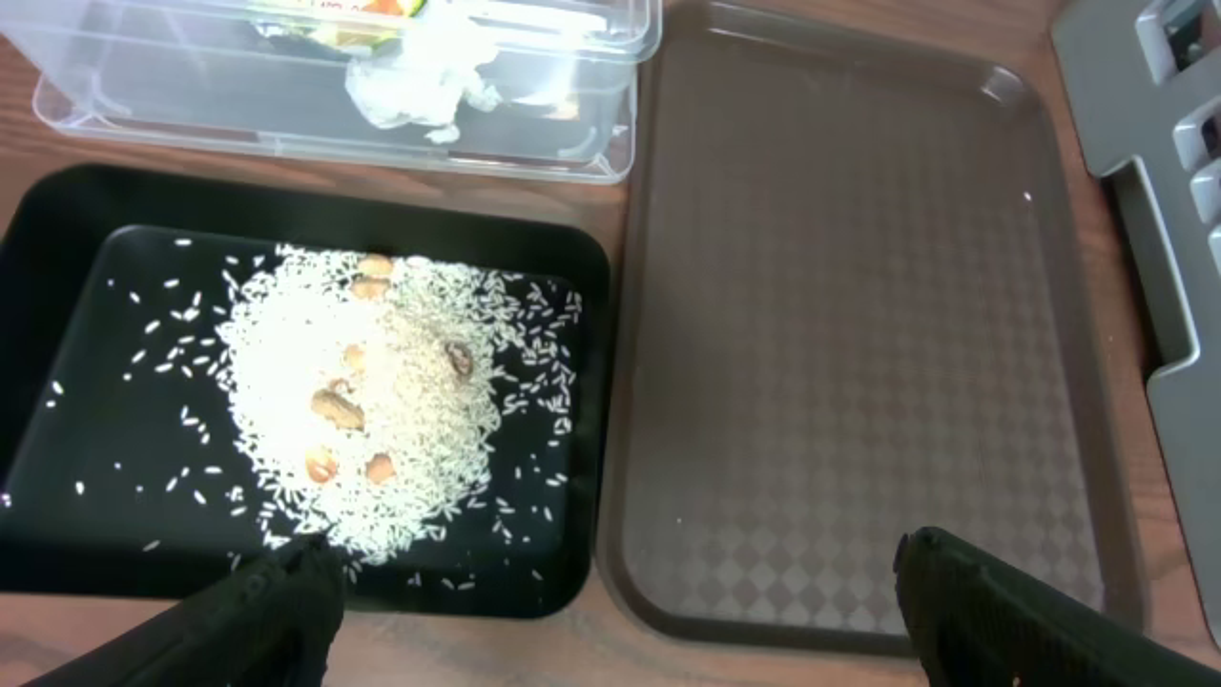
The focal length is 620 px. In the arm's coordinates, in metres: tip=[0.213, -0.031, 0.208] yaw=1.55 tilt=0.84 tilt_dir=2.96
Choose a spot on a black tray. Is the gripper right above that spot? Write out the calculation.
Black tray: pixel (90, 237)
Going straight down, the gripper lands at: (529, 579)
Error right in the image: about -0.231 m
Error up in the image: about 0.157 m
Image right, in the arm's axes = (cos(yaw), sin(yaw)) = (cos(1.55), sin(1.55)) = (0.021, 1.000)
Image up, in the arm's axes = (-sin(yaw), cos(yaw)) = (-1.000, 0.021)
Move = error right * image right + error up * image up = -0.231 * (0.021, 1.000) + 0.157 * (-1.000, 0.021) = (-0.162, -0.228) m
Goal = tip + move = (0.213, -0.031) + (-0.162, -0.228) = (0.051, -0.259) m
Length of the move = sqrt((-0.162)^2 + (-0.228)^2) = 0.280 m
Lined up (within 0.02 m)? 0.280 >= 0.02, so no
